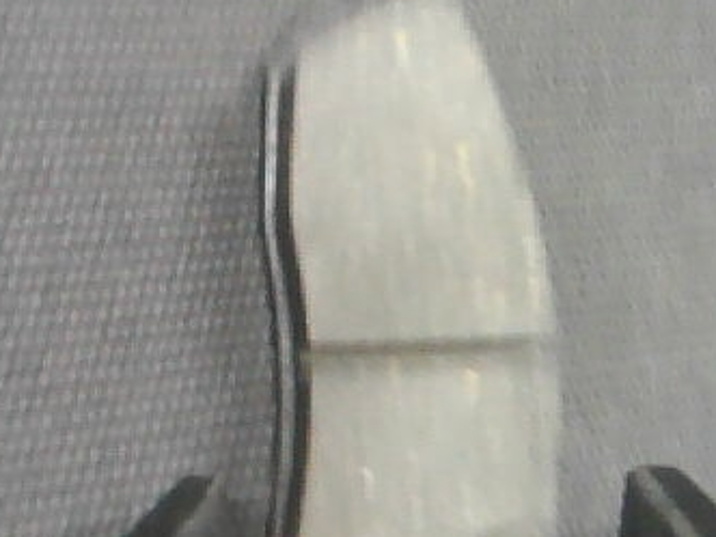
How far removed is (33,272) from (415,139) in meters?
0.052

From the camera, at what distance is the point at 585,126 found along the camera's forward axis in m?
0.164

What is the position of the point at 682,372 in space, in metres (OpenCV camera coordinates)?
(0.050, 0.016, 0.161)

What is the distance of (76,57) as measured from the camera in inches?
5.68

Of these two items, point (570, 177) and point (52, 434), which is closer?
point (52, 434)

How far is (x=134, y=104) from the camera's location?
0.145 meters

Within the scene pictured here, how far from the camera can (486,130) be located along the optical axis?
146mm

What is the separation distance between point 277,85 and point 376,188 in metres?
0.020

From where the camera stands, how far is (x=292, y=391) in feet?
0.441

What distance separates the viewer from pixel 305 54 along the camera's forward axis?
142 mm

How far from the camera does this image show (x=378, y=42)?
0.143 m

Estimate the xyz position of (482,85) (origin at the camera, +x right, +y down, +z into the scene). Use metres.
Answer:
(0.017, -0.026, 0.149)

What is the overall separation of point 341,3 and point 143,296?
0.051 metres

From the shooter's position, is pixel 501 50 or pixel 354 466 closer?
pixel 354 466

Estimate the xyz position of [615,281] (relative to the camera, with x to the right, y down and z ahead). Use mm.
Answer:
(39, 2, 161)

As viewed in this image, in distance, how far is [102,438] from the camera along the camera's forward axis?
0.137 m

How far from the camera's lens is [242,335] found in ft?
0.473

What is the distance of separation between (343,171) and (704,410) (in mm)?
69

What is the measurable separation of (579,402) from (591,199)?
0.102 feet

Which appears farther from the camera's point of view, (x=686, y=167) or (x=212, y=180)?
(x=686, y=167)

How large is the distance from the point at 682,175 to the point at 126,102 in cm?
8.5
